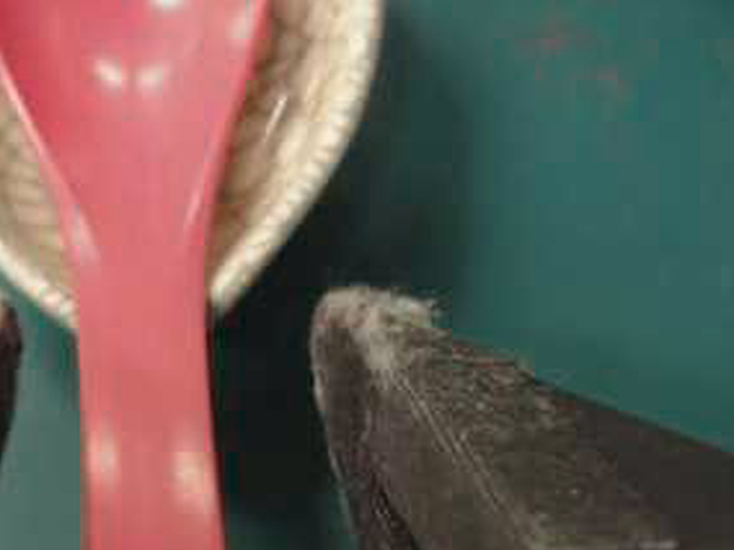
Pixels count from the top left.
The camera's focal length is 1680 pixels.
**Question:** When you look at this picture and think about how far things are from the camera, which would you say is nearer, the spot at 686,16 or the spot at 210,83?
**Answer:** spot at 210,83

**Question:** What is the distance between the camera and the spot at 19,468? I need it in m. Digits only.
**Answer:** 0.182

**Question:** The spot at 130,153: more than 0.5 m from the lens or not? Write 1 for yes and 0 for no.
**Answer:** 0

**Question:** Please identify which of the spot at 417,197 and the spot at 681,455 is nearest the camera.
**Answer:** spot at 681,455

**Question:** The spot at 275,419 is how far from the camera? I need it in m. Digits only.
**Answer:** 0.188

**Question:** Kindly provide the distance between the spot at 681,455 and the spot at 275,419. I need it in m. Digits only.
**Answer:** 0.085

